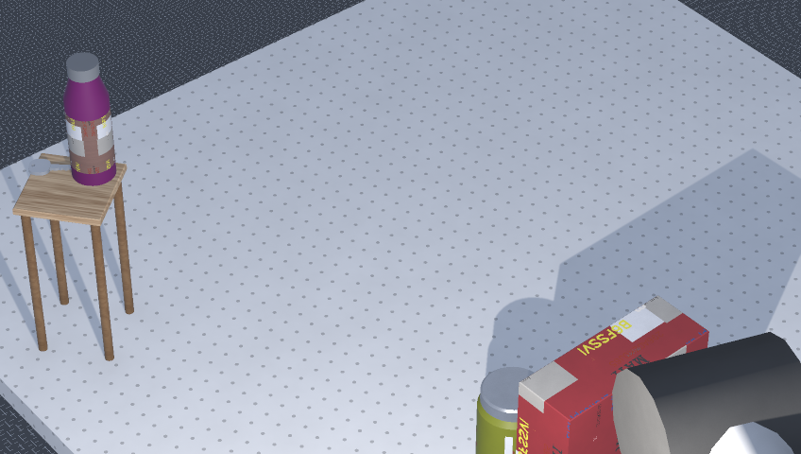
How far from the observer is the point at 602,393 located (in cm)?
202.5

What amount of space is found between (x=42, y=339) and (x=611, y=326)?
2.007 ft

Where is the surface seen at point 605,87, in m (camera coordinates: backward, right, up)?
(-2.714, 0.235, 0.159)

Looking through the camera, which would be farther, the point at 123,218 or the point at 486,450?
the point at 123,218

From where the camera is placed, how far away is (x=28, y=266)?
230.7cm

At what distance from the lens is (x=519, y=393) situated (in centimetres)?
204.4

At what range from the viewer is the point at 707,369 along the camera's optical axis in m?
1.593

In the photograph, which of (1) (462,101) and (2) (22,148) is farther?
(2) (22,148)

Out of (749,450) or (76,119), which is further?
(76,119)

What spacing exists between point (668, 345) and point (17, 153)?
2.198 metres

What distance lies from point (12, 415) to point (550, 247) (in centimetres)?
134.0

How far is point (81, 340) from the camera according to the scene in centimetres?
239.2

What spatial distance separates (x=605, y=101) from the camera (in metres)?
2.694

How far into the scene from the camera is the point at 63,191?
7.467 ft

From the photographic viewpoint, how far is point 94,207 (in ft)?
7.407

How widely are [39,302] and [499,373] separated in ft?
1.603

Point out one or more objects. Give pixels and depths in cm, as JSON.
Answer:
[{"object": "bottle", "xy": [88, 122], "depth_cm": 223.2}]

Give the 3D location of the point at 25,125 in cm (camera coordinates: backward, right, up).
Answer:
(-412.7, -65.2, 17.7)
